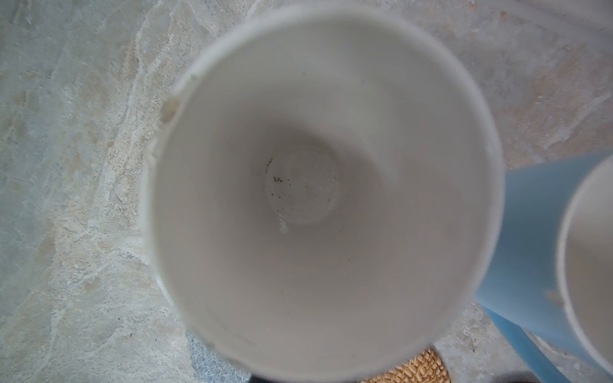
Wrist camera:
Work out which of the spot at pixel (84,287) and the spot at pixel (528,199) is closer to the camera.

The spot at pixel (528,199).

How far is the spot at pixel (108,184) to the spot at pixel (180,15)?

Approximately 15.2 centimetres.

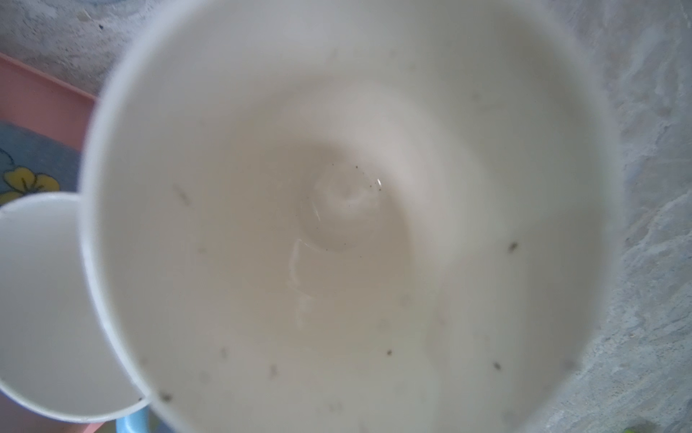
Work out which of the spot at pixel (97,32) and the spot at pixel (319,414) is closer to the camera.

The spot at pixel (319,414).

How far is the spot at pixel (54,70) to the spot at pixel (59,156)?

Approximately 8.7 centimetres.

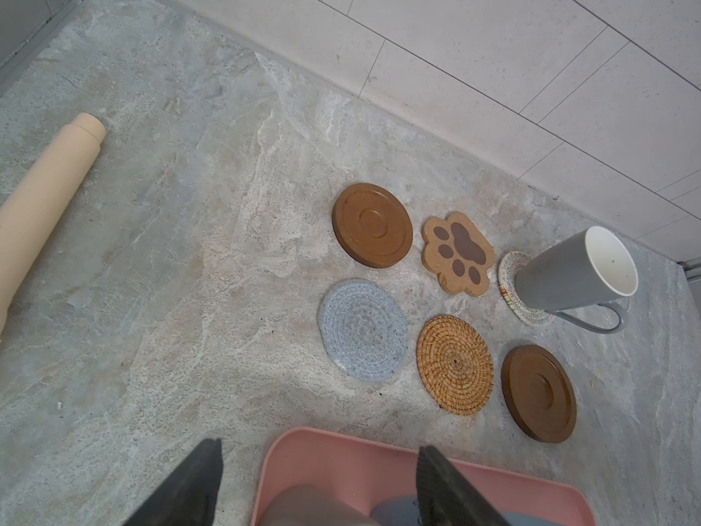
Work out which of the spot at pixel (151,66) and the spot at pixel (6,274) is closer to the camera.

The spot at pixel (6,274).

How far is the spot at pixel (651,361) to the spot at pixel (503,30)?

Approximately 52.9 centimetres.

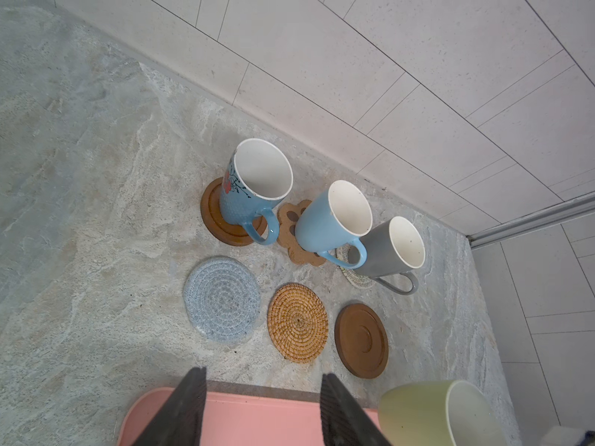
Work out which of the spot at pixel (374,390) and the spot at pixel (83,193) is closer to the camera.

The spot at pixel (83,193).

How far is the spot at pixel (105,99) to the spot at pixel (83,193)?

Approximately 15.1 centimetres.

